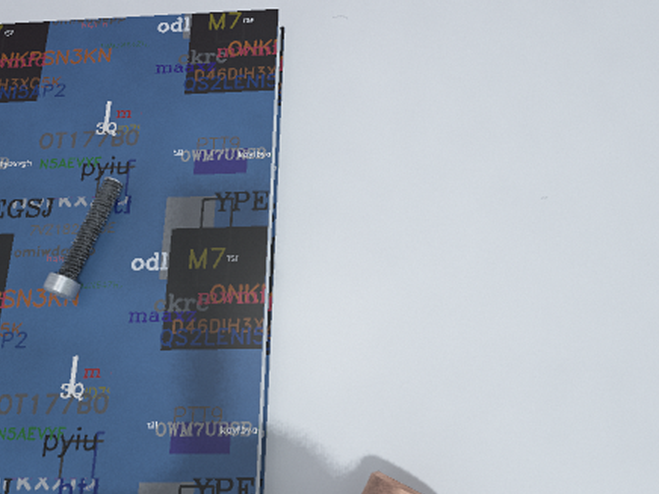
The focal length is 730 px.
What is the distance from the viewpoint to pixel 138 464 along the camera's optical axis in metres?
0.264

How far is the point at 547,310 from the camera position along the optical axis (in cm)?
27.6

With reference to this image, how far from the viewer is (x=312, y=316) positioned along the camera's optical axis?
288 millimetres

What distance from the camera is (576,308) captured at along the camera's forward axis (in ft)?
0.899

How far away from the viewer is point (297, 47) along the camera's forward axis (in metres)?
0.330

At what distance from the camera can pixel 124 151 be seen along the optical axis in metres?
0.308

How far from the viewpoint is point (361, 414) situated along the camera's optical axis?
273 mm

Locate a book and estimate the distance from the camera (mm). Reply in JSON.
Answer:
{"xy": [109, 381], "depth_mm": 276}

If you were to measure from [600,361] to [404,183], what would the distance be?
0.344 feet

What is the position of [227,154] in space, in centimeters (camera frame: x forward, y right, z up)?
(30.1, -4.2, 3.8)

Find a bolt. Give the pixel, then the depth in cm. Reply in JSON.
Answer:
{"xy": [83, 242], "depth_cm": 28.7}

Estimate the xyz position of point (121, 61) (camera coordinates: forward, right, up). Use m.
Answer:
(0.323, -0.090, 0.081)

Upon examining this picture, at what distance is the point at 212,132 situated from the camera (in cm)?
30.5
